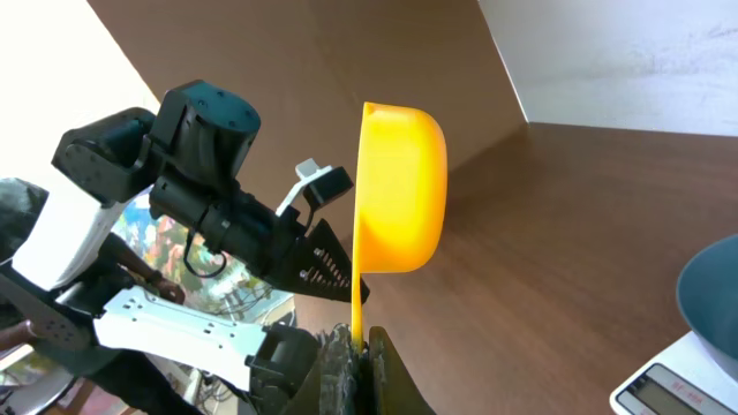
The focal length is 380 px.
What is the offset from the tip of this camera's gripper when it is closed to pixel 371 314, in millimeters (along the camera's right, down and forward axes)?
(12, 161, 588)

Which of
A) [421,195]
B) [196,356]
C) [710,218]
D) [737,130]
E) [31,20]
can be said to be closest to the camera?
[421,195]

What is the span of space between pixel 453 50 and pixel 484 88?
0.14 meters

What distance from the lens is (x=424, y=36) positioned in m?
0.96

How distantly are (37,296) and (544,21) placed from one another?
99.7 centimetres

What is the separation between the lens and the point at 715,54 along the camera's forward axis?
56.2cm

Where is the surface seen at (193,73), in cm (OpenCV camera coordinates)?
(-40.2, -31.1, 86.8)

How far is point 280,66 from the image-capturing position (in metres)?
0.90

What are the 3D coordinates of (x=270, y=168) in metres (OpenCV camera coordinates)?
(-0.243, -0.097, 0.957)

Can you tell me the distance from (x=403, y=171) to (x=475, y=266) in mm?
581

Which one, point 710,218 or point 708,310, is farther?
point 710,218

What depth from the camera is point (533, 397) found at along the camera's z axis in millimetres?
410

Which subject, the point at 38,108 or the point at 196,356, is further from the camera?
the point at 38,108

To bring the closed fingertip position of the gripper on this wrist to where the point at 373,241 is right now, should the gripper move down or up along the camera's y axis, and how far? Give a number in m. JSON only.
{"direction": "up", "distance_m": 0.024}

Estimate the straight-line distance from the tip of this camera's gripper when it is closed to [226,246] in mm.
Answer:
258

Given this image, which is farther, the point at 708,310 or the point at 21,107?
the point at 21,107

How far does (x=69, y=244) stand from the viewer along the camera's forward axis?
37.6 cm

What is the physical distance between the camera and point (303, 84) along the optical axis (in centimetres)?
92.5

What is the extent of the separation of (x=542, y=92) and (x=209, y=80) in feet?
2.71

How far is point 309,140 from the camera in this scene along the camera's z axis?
0.96 metres

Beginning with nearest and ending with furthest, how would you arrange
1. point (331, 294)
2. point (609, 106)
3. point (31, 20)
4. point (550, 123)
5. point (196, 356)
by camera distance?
point (331, 294) → point (196, 356) → point (609, 106) → point (550, 123) → point (31, 20)

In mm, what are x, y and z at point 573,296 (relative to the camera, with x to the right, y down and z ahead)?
(277, 120, 495)

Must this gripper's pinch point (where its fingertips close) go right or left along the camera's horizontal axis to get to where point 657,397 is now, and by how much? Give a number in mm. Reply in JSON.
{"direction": "right", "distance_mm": 265}

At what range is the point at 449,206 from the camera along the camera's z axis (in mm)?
879

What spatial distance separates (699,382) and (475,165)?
724 millimetres

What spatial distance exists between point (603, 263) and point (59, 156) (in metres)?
0.64

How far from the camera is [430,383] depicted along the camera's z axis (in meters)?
0.49
